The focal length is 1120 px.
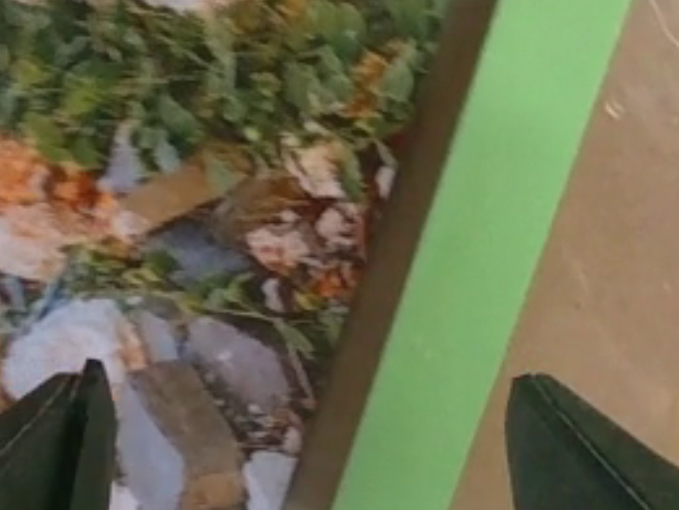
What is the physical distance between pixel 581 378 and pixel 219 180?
8.3cm

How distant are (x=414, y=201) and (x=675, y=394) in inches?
2.65

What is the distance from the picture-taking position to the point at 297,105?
214mm

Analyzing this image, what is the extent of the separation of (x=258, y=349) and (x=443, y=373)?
0.145 feet

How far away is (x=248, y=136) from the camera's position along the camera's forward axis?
216 millimetres

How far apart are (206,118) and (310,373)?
0.183ft

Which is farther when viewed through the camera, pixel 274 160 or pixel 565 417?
pixel 274 160

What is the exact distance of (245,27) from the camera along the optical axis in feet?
0.689

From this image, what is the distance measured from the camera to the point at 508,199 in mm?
192

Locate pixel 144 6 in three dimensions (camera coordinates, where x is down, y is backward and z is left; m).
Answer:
(-0.047, -0.210, 0.037)

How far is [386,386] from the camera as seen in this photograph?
0.203 metres

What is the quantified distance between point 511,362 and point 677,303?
3.5 centimetres

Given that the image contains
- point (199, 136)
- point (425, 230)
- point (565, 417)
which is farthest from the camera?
point (199, 136)

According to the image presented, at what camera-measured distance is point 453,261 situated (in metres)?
0.196

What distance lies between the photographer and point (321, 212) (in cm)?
21.9

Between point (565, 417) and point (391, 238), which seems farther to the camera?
point (391, 238)

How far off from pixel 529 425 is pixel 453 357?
0.071 m

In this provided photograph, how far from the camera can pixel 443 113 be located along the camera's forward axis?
0.686 ft

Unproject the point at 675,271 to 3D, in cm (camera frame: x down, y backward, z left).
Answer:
(0.3, -21.9, -6.5)

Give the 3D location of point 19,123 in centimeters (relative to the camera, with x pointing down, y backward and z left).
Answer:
(-2.6, -21.8, 6.3)

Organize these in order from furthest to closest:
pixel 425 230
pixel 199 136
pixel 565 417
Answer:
pixel 199 136
pixel 425 230
pixel 565 417

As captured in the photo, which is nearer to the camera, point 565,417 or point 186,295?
point 565,417

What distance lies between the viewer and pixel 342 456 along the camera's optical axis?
0.750ft
